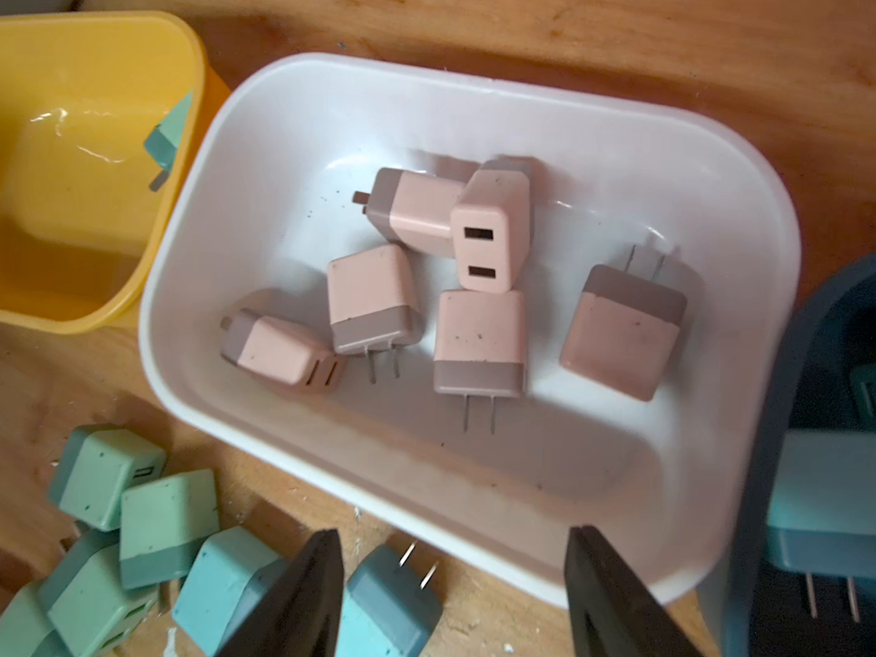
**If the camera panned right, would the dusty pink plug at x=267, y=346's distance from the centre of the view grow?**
yes

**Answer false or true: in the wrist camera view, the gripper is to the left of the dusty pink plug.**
false

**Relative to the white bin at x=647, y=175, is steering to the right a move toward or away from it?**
toward

